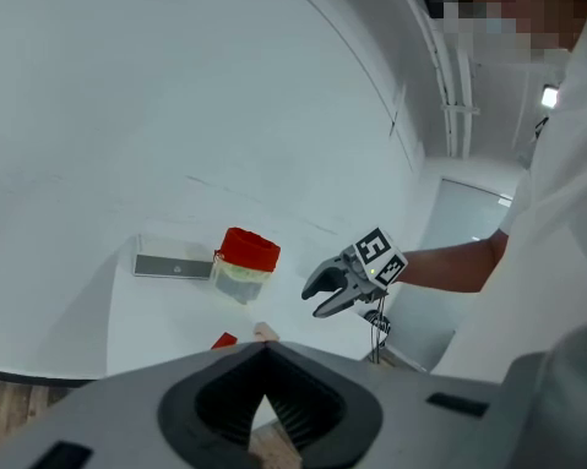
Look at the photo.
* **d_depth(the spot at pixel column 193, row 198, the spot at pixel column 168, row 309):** 23.8 cm
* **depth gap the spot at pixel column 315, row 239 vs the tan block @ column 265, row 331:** 71.5 cm
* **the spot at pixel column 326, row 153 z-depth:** 96.2 cm
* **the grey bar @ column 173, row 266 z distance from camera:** 45.7 cm
